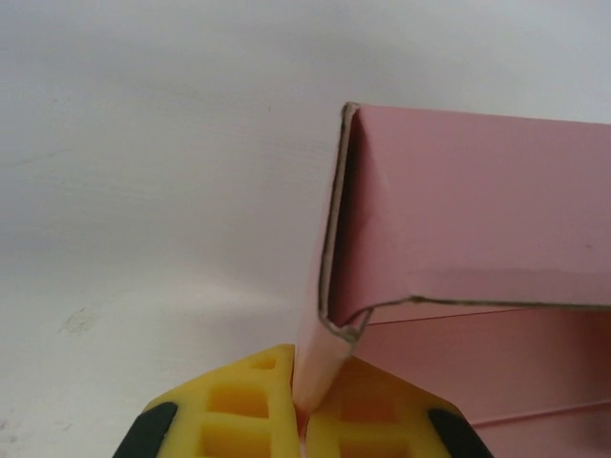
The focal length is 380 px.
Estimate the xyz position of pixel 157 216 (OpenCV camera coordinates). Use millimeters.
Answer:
(-71, -6, 183)

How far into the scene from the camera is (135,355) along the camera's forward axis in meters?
0.169

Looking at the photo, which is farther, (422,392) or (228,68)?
(228,68)

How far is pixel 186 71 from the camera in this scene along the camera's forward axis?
0.661ft

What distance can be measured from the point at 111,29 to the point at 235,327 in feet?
0.547

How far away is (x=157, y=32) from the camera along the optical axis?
0.656 feet

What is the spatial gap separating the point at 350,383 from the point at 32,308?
0.153 m

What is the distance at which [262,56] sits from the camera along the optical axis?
0.218 metres

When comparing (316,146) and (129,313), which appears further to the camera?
(316,146)

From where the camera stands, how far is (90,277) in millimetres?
169

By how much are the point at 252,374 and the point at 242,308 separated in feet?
0.378

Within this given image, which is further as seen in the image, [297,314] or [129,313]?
[297,314]

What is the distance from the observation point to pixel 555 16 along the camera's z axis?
312 millimetres

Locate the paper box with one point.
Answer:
(458, 219)

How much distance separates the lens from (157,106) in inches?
7.59

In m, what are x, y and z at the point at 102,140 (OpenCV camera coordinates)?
(-0.097, -0.043, 0.181)

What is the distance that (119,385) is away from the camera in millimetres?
165

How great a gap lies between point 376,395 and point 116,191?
0.158 m
